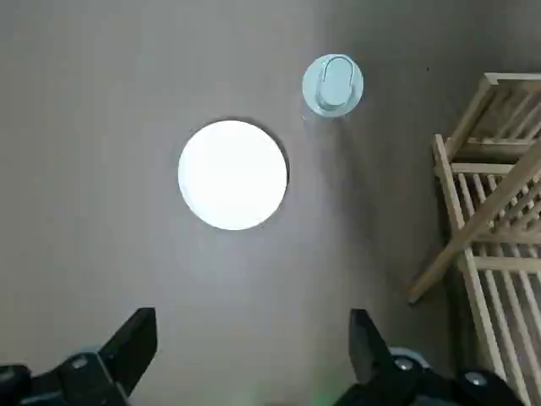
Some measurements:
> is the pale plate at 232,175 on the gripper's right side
no
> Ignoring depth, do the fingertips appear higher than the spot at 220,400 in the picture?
yes
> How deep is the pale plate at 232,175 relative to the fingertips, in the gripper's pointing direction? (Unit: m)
0.419
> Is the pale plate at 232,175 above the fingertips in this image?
yes
